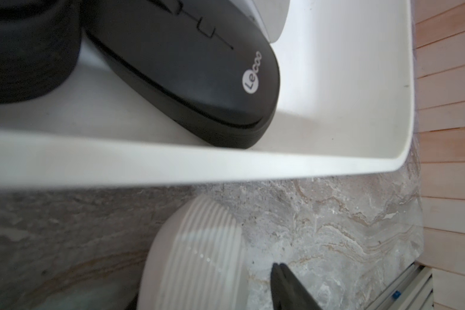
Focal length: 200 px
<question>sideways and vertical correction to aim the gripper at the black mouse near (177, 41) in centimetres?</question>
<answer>Left 1.6 centimeters and up 9.1 centimeters</answer>
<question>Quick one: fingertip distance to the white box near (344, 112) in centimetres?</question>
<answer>12.7 centimeters</answer>
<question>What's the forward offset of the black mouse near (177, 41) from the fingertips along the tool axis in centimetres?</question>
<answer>2.1 centimeters</answer>
